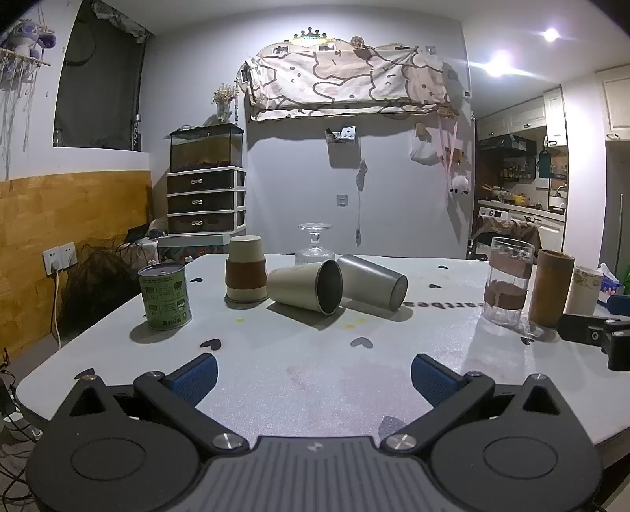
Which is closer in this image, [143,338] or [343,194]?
[143,338]

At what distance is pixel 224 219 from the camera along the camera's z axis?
116.9cm

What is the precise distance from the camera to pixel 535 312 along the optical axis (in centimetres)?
39.1

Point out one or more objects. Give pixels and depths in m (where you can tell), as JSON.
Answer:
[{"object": "white table", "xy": [315, 378], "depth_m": 0.293}, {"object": "brown sleeve", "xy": [245, 268], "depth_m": 0.472}, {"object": "green can", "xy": [165, 295], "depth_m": 0.370}, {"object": "beige cup", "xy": [303, 286], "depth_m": 0.416}, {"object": "grey cup", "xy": [372, 286], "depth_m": 0.445}, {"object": "upturned glass goblet", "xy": [314, 244]}]

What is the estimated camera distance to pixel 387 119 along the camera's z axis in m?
1.174

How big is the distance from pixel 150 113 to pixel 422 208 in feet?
4.971

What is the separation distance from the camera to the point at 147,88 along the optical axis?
1156 mm

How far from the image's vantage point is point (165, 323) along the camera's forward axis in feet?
1.246

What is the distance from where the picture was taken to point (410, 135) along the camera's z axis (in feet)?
3.907

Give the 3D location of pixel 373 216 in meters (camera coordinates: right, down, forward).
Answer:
(0.281, -0.332, 1.337)

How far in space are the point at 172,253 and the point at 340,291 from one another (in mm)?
955

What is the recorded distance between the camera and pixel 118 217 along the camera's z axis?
109.6 centimetres

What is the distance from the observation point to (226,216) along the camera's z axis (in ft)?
3.828

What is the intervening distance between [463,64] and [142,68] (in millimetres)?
1749

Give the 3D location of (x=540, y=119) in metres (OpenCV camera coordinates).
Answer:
(1.951, -1.454, 1.645)

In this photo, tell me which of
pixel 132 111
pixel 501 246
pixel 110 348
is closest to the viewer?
pixel 110 348

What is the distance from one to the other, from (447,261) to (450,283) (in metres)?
0.208

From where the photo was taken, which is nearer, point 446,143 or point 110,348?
point 110,348
